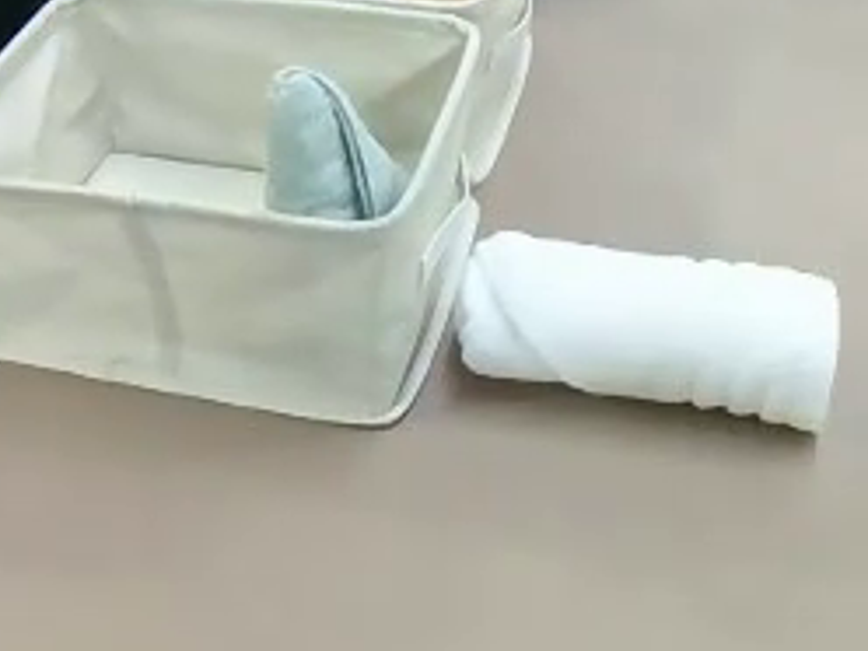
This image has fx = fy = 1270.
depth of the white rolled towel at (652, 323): 65.9 centimetres
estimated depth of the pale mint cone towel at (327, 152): 59.9 centimetres
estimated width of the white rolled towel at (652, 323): 7.9 centimetres
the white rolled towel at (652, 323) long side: 20.8 centimetres
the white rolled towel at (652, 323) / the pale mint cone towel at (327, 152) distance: 19.8 centimetres
